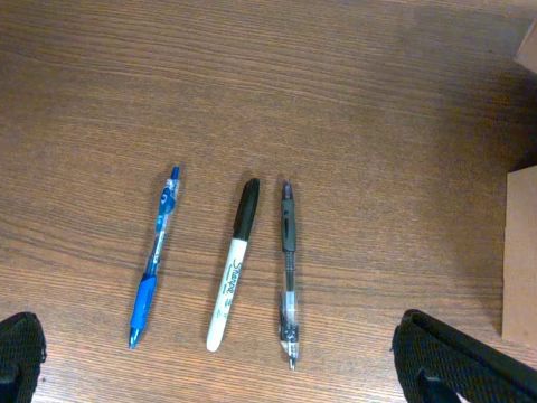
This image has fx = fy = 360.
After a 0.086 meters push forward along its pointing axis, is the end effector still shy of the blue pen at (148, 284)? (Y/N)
Y
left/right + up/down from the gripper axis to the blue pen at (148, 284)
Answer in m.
Aligning the claw with the blue pen at (148, 284) in the gripper frame takes 0.058 meters to the left and 0.106 meters down.
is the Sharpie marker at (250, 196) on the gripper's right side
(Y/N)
Y
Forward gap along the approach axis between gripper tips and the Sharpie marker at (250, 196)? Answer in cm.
Looking down the gripper's axis, the fingertips are behind the Sharpie marker at (250, 196) by 19.0 centimeters.
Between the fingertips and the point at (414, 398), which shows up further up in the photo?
The fingertips are further up in the photo.
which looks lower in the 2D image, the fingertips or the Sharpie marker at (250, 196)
In the 2D image, the fingertips appear lower than the Sharpie marker at (250, 196).
